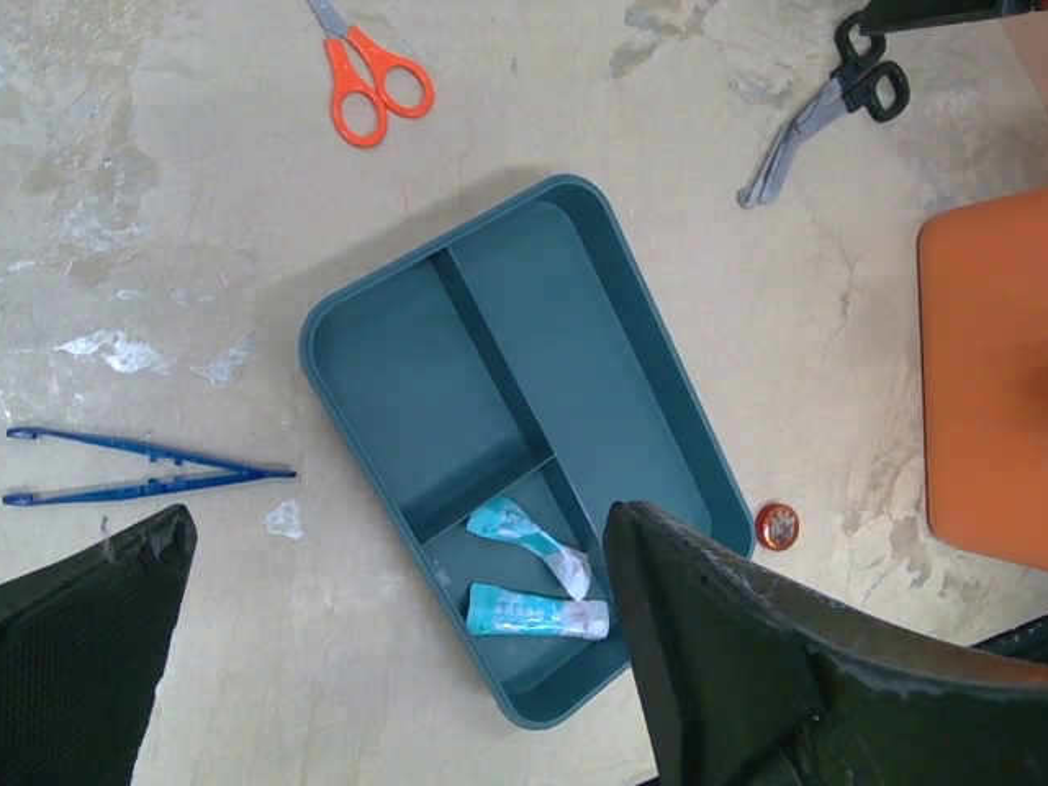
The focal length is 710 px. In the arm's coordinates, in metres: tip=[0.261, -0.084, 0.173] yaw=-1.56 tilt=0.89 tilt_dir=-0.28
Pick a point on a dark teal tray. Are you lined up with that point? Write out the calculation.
Dark teal tray: pixel (493, 369)
Spot straight below the gripper: (304, 462)
Gap right in the picture ≈ 0.083 m
Gap up in the picture ≈ 0.041 m
Picture right, in the arm's axes = (cos(yaw), sin(yaw)) = (cos(-1.56), sin(-1.56)) = (0.011, -1.000)
Picture up, in the arm's axes = (-sin(yaw), cos(yaw)) = (1.000, 0.011)
Move = gap right * picture right + gap up * picture up = 0.083 * (0.011, -1.000) + 0.041 * (1.000, 0.011) = (0.042, -0.083) m
Goal = tip + move = (0.261, -0.084) + (0.042, -0.083) = (0.303, -0.167) m
Length of the move = sqrt(0.042^2 + (-0.083)^2) = 0.093 m
Lined up (within 0.02 m)? 0.093 >= 0.02, so no
